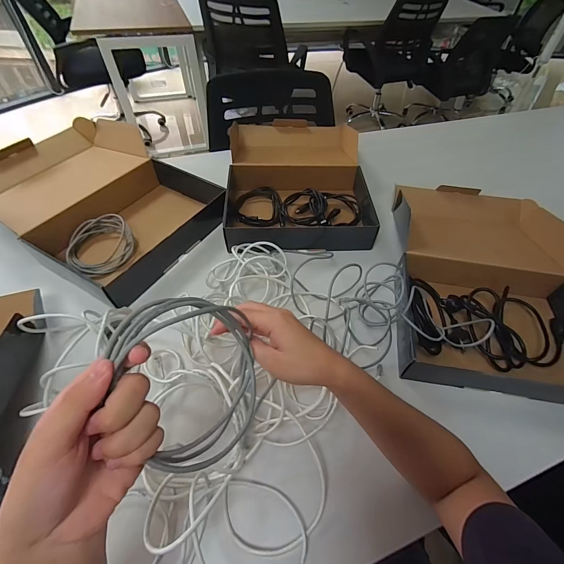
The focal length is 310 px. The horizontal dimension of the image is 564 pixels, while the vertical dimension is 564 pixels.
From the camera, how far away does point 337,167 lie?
81.5 centimetres

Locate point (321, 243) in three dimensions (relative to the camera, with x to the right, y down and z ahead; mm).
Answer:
(94, -91, 721)

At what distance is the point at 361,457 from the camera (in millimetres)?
473

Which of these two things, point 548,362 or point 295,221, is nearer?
point 548,362

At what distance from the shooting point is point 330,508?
44.2 centimetres

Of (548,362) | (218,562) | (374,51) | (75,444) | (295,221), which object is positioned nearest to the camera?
(75,444)

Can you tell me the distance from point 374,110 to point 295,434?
271.4cm

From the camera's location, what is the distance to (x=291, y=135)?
1.005m

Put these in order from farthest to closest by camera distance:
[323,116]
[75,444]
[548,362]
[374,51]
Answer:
[374,51] → [323,116] → [548,362] → [75,444]

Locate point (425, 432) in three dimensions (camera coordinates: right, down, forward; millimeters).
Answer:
(174, 180, 370)

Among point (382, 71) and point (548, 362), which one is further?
point (382, 71)

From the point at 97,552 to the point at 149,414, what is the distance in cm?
11.5

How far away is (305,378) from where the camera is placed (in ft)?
1.082

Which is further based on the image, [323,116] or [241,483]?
[323,116]

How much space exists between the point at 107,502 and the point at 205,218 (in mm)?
600

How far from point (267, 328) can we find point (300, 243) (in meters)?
0.408

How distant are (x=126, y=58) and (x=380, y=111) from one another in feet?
6.139

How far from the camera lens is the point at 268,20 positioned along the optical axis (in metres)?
1.515

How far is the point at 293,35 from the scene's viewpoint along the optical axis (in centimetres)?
217.2

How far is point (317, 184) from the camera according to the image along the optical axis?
86.3cm

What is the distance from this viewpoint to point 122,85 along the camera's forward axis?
185.4 centimetres

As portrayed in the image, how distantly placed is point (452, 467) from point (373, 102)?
278.0 centimetres

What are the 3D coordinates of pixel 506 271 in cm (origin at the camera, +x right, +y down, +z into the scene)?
(48.0, -2.3, 62.9)
